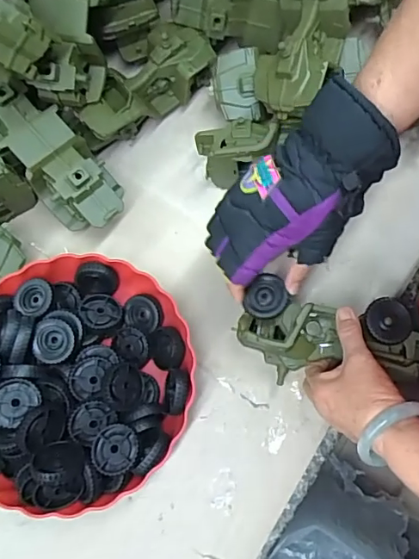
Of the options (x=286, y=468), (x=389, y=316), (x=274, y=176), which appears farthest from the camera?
(x=286, y=468)

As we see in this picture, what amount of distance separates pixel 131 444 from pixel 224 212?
230mm

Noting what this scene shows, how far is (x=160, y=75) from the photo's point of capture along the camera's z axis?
586 mm

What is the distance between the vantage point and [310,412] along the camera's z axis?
20.44 inches

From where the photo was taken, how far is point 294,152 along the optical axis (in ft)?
1.354

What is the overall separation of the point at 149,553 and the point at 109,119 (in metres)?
0.449

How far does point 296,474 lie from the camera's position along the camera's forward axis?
1.670 ft

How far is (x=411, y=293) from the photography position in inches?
21.24

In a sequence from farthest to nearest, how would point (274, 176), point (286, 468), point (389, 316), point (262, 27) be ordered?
point (262, 27) → point (286, 468) → point (389, 316) → point (274, 176)

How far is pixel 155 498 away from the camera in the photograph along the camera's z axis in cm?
51.6

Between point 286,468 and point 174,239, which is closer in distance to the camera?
point 286,468

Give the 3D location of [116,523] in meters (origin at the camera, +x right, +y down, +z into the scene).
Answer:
(-0.091, 0.239, 0.516)

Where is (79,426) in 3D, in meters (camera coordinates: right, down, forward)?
(-0.121, 0.137, 0.489)

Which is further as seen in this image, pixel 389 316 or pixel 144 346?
pixel 144 346

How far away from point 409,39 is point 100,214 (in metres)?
0.347

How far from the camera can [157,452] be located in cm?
48.0

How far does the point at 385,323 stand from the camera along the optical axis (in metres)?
0.462

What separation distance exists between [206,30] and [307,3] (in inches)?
4.93

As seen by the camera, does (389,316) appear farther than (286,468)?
No

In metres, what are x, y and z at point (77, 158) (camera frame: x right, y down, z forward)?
(-0.141, -0.130, 0.550)

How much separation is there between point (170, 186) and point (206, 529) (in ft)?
1.222

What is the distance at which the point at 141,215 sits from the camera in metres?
0.599

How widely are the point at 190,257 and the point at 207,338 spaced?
9.6 centimetres
